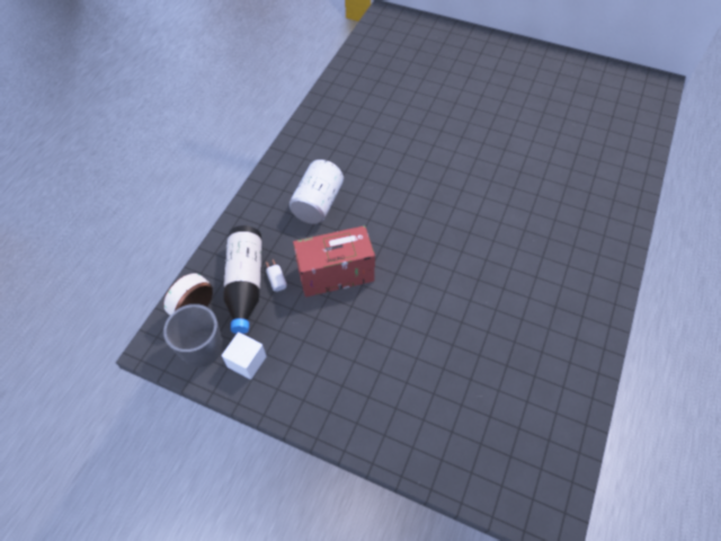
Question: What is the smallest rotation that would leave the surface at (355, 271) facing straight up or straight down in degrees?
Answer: 90 degrees.

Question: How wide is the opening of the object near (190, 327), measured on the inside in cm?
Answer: 8 centimetres.

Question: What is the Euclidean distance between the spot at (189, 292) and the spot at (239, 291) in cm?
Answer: 8 centimetres.

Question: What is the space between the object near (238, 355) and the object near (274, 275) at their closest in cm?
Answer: 12 centimetres.

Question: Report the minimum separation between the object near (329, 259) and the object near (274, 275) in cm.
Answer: 3 centimetres.

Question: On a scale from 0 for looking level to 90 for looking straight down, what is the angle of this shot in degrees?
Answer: 57 degrees.

